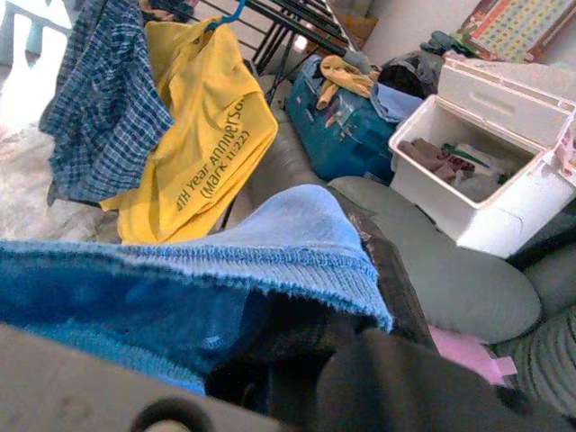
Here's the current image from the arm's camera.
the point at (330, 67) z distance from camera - 109.2 centimeters
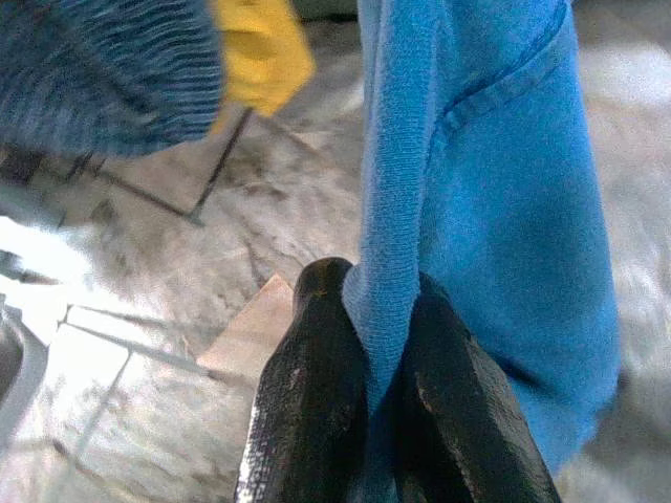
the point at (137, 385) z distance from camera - 106.9 centimeters
